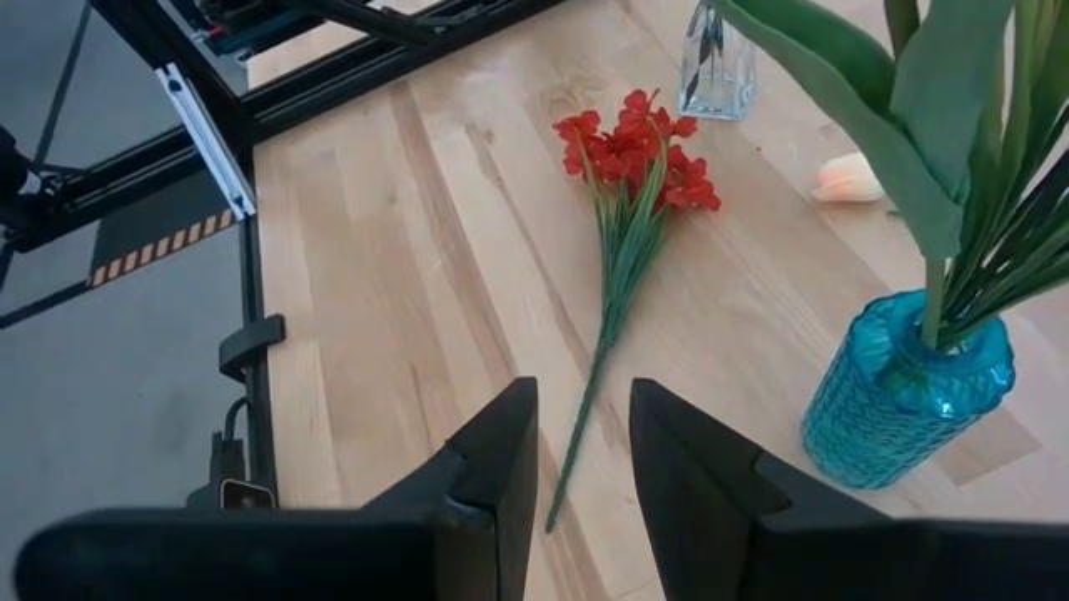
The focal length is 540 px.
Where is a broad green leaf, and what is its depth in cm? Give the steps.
Pixel: (947, 64)
Endpoints: (896, 80), (987, 102)
Span in the image = sqrt((987 - 896)^2 + (102 - 80)^2) = 94 px
Physical span: about 1.7 cm
Distance = focal length * physical span / span in the image = 540 * 1.7 / 94 = 9.8 cm
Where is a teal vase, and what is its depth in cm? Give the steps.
Pixel: (904, 394)
Endpoints: (854, 319), (945, 442)
Span in the image = sqrt((945 - 854)^2 + (442 - 319)^2) = 153 px
Physical span: about 5.8 cm
Distance = focal length * physical span / span in the image = 540 * 5.8 / 153 = 20.5 cm
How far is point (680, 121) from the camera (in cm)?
38.4
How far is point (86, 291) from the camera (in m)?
1.912
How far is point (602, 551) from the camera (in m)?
0.300
